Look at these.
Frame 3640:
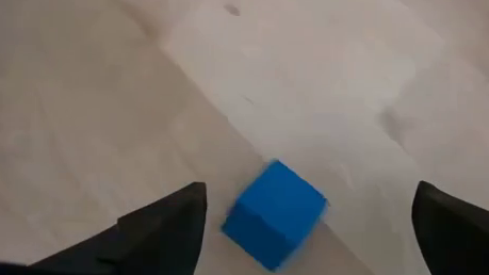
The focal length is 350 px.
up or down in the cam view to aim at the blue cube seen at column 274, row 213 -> Down.
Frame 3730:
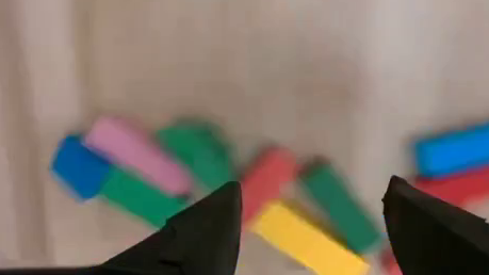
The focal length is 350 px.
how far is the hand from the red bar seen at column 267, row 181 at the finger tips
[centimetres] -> 13.6 cm.
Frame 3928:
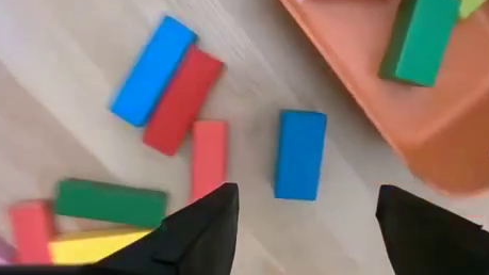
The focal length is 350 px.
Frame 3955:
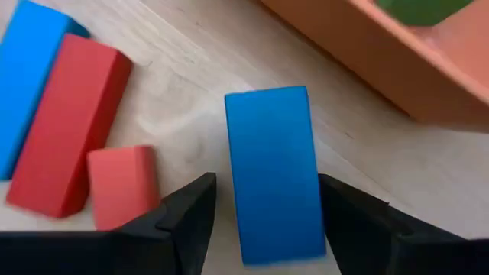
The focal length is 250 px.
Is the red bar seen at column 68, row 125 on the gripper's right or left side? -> Left.
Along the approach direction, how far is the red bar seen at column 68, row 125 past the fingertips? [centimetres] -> 0.6 cm.
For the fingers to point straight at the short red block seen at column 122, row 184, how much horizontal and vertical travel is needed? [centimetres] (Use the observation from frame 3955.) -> Left by 6.4 cm, down by 0.1 cm.
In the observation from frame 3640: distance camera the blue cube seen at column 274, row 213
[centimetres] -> 14.3 cm.
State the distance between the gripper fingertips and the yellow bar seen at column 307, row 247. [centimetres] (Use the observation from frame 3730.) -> 15.7 cm.
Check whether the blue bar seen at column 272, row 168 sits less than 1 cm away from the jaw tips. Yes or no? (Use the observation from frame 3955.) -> No.
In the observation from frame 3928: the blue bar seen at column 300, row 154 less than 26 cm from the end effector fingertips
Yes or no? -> Yes.
